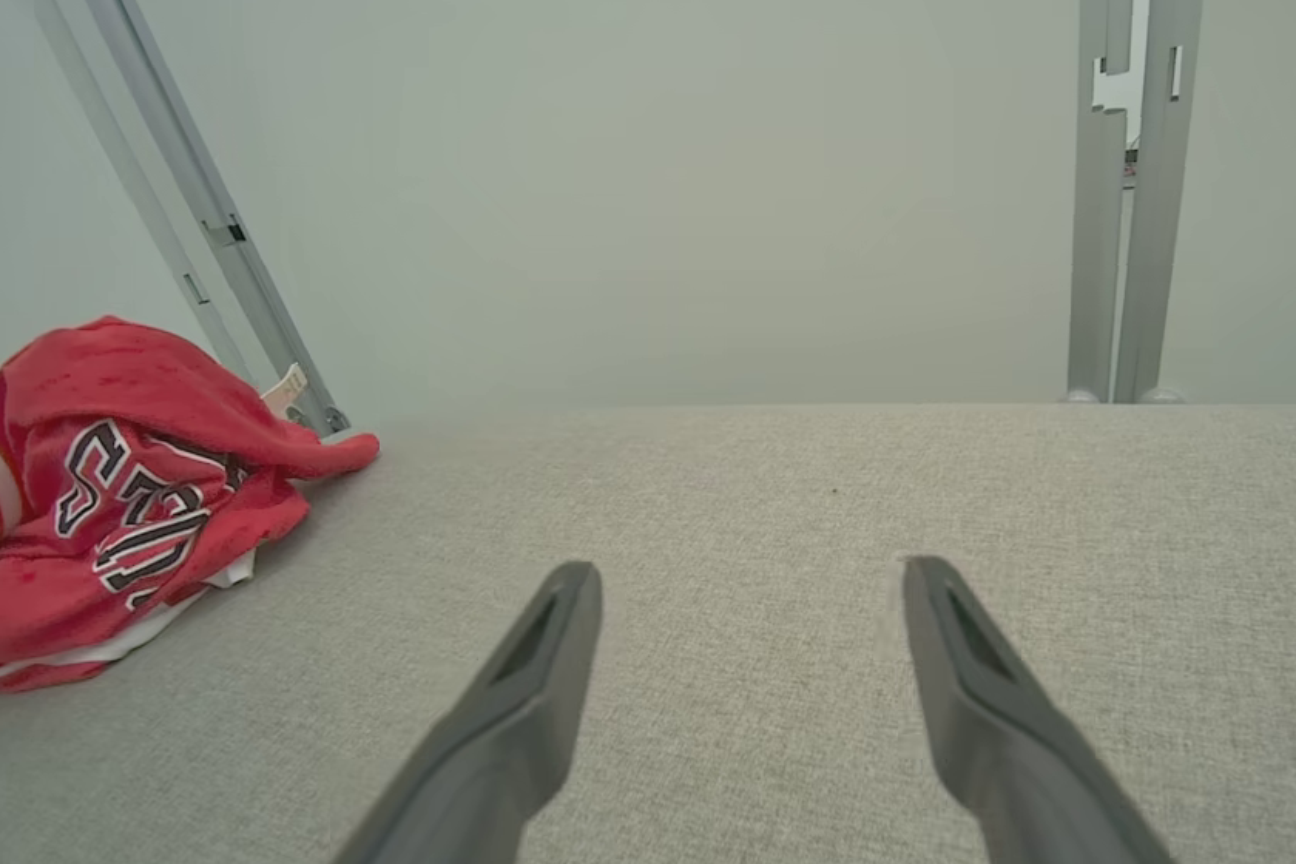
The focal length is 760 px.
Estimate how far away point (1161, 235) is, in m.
0.594
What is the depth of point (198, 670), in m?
0.343
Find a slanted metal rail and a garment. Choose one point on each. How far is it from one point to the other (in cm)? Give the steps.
Slanted metal rail: pixel (193, 153), depth ≈ 86.8 cm
Garment: pixel (110, 494), depth ≈ 35.4 cm
Gap across the image ≈ 53.1 cm
Depth gap = 86.8 - 35.4 = 51.4 cm
Total distance = √(gap across the image² + depth gap²) = √(53.1² + 51.4²) = 73.9 cm
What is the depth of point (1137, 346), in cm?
64.5
